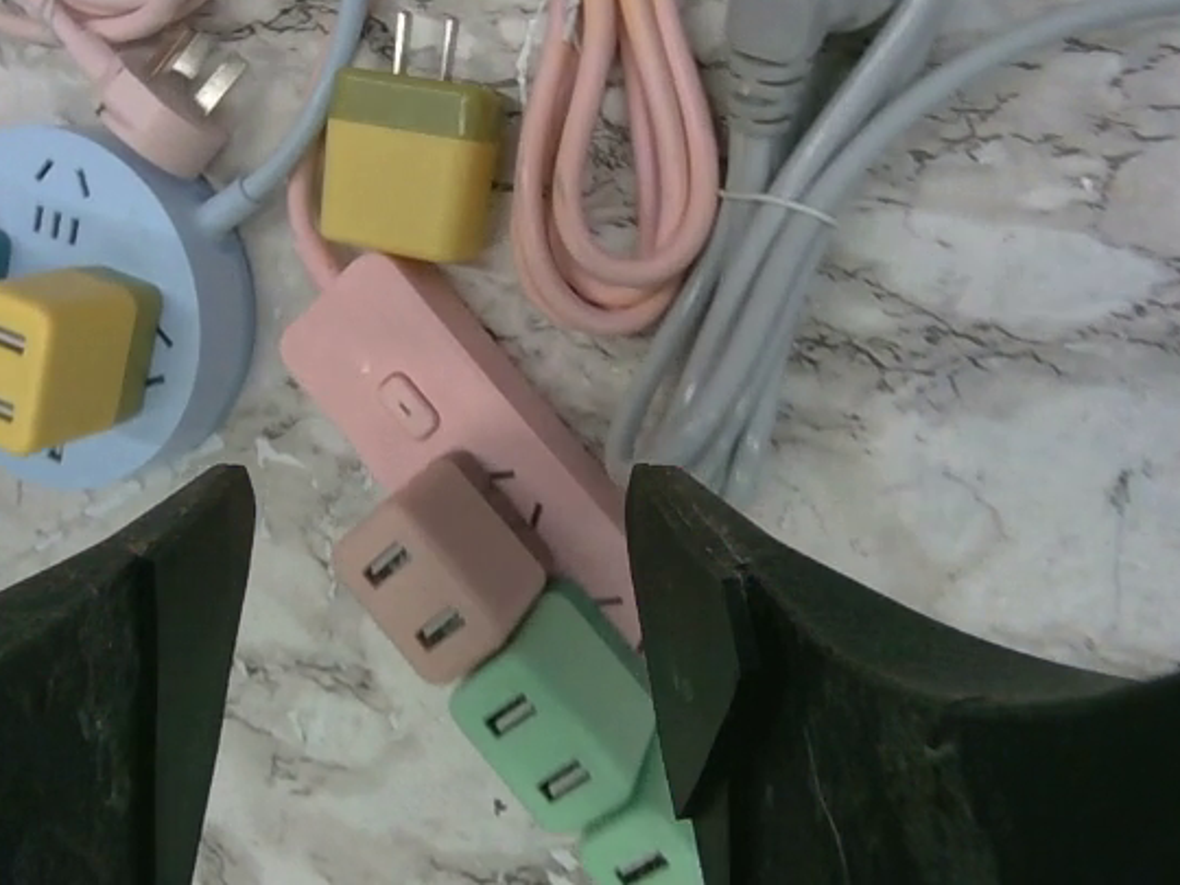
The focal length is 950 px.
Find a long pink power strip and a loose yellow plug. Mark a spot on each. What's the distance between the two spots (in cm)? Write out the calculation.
Long pink power strip: pixel (394, 361), depth ~ 24.7 cm
Loose yellow plug: pixel (414, 160), depth ~ 23.7 cm
Offset across the image ~ 5.0 cm
Depth offset = 24.7 - 23.7 = 1.0 cm
Distance = sqrt(offset across the image**2 + depth offset**2) = sqrt(5.0**2 + 1.0**2) = 5.1 cm
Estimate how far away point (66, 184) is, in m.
0.265
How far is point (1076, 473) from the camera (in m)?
0.230
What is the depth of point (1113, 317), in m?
0.222
